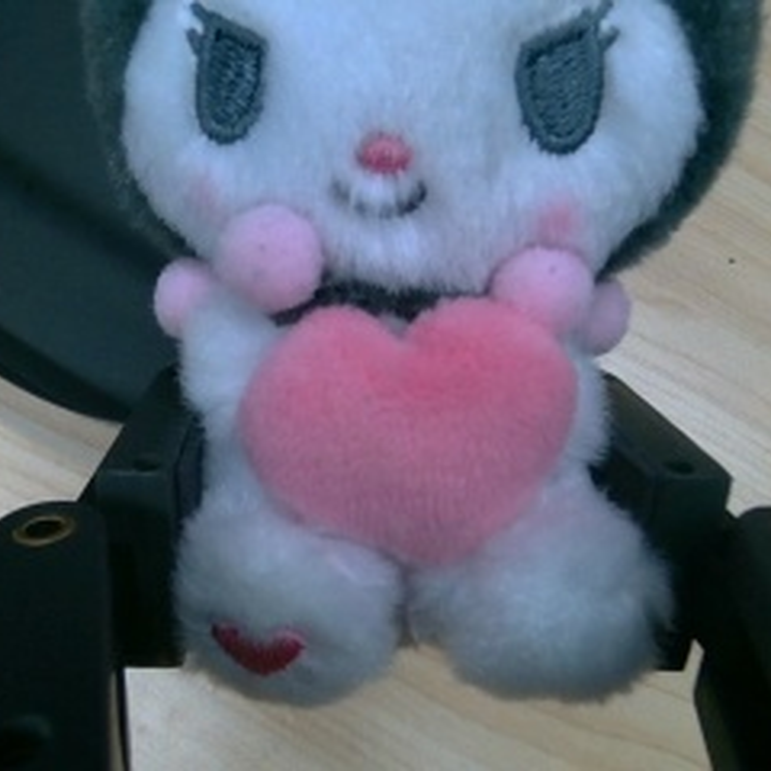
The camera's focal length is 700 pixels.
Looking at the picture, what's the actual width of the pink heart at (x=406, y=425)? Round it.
3 cm
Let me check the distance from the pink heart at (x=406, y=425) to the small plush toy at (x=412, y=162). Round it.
3 cm
